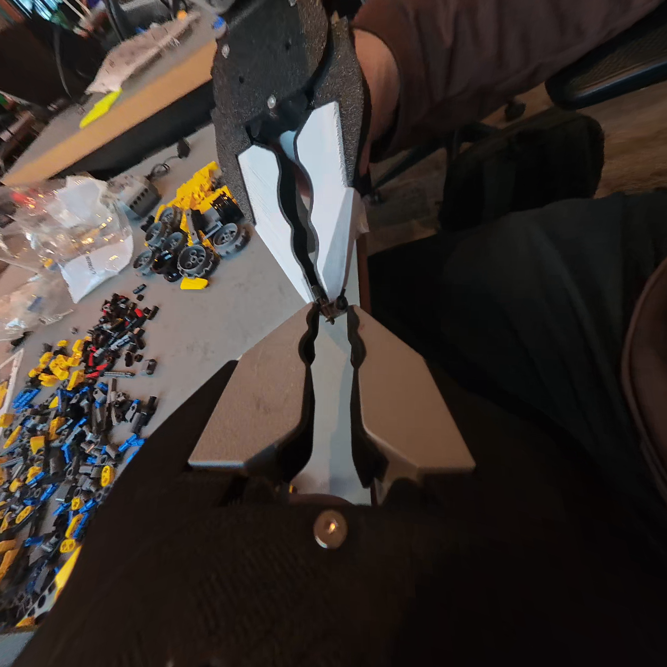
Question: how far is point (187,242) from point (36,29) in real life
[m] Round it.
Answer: 0.93 m.

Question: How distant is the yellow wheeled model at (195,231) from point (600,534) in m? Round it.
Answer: 0.45 m.

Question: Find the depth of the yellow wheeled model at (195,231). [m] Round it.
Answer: 0.31 m.

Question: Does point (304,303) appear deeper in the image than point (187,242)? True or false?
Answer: False.

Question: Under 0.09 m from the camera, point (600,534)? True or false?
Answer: False.

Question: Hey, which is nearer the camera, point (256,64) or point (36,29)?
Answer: Point (256,64).

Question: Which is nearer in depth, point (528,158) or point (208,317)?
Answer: Point (208,317).

